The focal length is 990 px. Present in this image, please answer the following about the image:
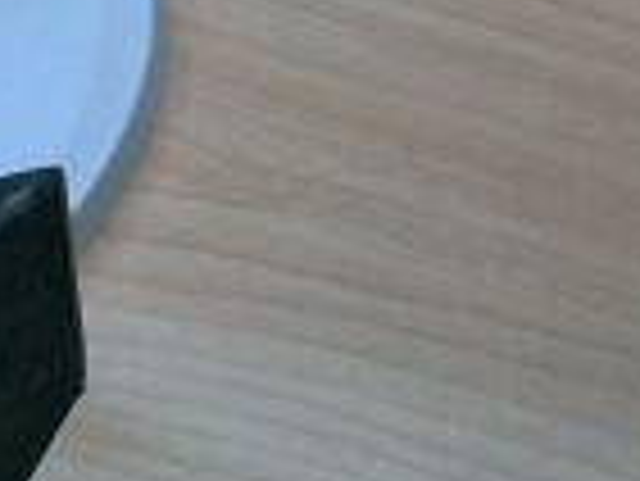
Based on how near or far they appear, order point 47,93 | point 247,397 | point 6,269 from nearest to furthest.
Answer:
point 6,269 < point 247,397 < point 47,93

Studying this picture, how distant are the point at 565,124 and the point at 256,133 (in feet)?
0.244

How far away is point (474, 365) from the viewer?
202mm

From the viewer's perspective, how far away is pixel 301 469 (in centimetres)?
19.5

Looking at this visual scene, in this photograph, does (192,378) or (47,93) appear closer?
(192,378)

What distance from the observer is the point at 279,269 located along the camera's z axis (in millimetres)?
219

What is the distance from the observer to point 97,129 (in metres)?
0.232

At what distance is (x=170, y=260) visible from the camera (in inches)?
8.81

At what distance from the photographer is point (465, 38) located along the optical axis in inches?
9.85

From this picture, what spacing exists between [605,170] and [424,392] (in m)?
0.069

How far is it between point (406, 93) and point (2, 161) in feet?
0.312

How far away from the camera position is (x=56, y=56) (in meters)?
0.245

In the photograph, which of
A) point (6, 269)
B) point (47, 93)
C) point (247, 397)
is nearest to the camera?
point (6, 269)

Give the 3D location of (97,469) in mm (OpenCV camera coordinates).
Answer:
(-42, 43, 200)

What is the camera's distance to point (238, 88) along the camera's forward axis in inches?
9.81

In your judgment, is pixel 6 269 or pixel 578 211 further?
pixel 578 211

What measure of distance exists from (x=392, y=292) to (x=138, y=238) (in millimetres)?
59

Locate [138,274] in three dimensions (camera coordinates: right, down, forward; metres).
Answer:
(-0.039, 0.007, 0.223)

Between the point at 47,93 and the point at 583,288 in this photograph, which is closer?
the point at 583,288

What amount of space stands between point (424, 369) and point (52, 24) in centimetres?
12.9

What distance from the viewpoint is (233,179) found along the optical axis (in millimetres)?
234

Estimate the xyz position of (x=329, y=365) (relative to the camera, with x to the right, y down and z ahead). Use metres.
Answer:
(0.002, 0.025, 0.205)

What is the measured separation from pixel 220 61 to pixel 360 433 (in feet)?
0.349
